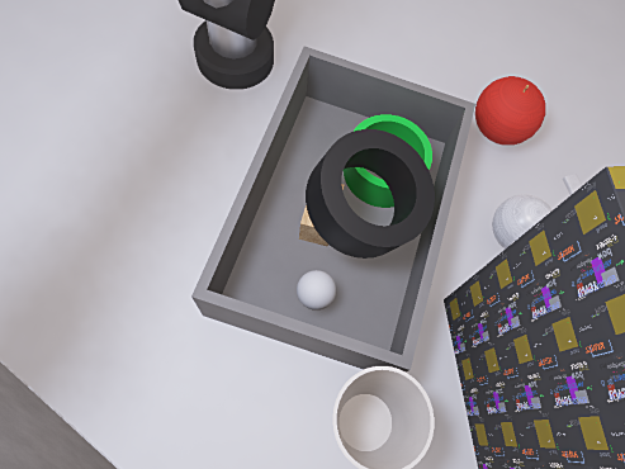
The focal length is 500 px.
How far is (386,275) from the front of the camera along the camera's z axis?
537 millimetres

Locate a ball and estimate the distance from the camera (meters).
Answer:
[316, 289], 0.486 meters

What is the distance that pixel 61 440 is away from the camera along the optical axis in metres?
1.035

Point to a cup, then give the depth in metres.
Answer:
(383, 421), 0.481 metres

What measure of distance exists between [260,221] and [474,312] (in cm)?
24.3

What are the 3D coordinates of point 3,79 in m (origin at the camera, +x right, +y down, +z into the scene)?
(-0.352, -0.177, 0.598)

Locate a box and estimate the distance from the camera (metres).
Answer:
[615,360], 0.268 metres

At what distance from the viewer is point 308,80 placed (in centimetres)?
58.8

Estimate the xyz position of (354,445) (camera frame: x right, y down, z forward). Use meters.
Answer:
(0.040, 0.199, 0.471)

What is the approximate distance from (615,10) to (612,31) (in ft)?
0.140

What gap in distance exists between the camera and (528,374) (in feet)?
1.197

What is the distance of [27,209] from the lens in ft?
1.777

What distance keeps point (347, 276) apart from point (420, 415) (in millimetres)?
166

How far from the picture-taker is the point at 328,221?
44.8 cm

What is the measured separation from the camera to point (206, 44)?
1.950 feet

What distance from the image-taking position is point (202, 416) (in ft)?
1.565
